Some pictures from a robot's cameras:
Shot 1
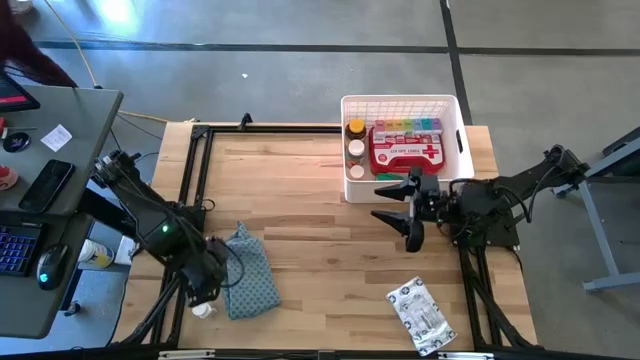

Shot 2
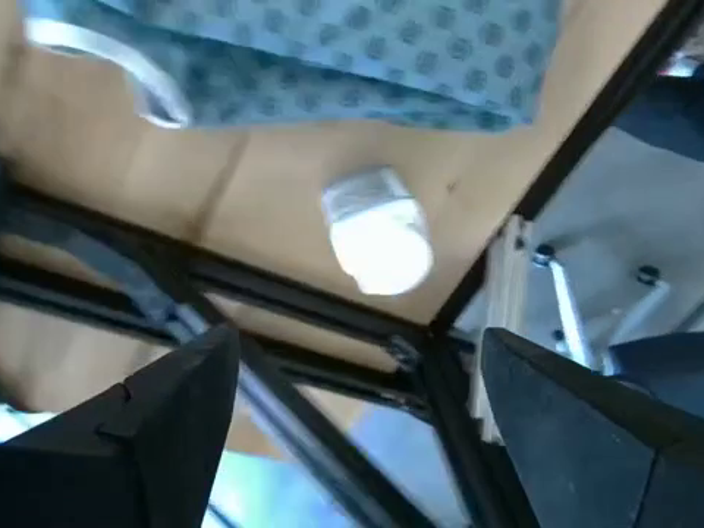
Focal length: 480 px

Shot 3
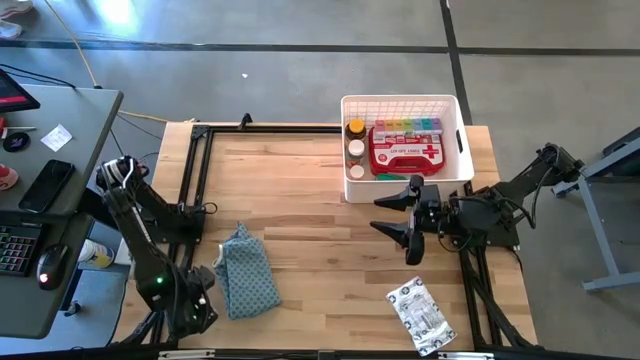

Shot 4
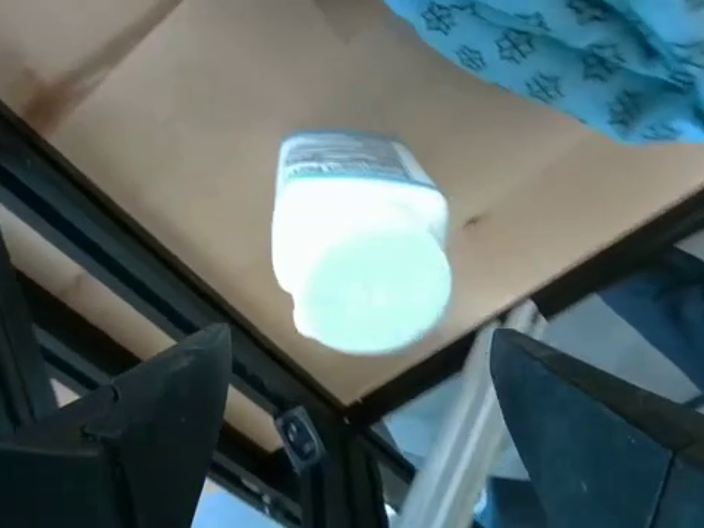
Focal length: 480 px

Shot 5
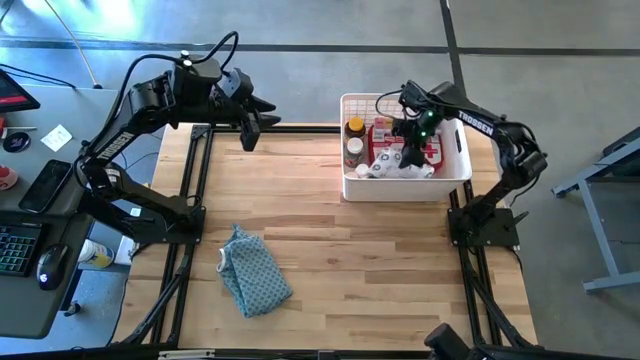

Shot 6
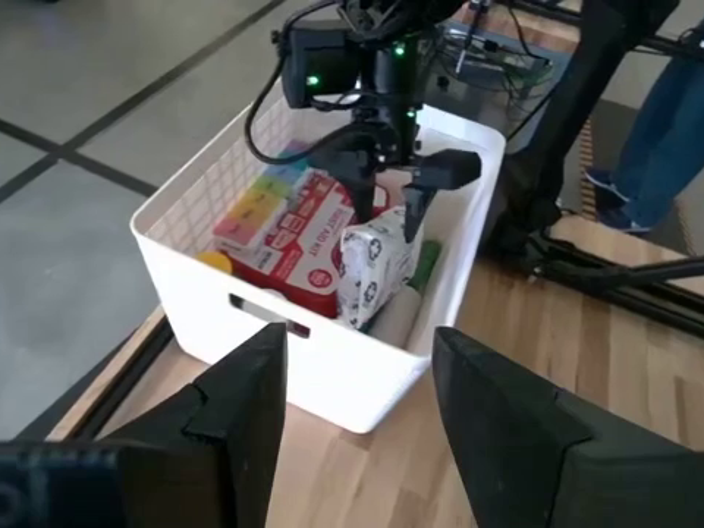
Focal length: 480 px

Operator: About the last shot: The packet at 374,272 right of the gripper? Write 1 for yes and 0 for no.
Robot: 1
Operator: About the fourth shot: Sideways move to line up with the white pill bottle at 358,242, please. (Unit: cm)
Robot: About 0.2 centimetres left, I think.
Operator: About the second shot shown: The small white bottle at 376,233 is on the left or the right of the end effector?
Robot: Right for the small white bottle at 376,233.
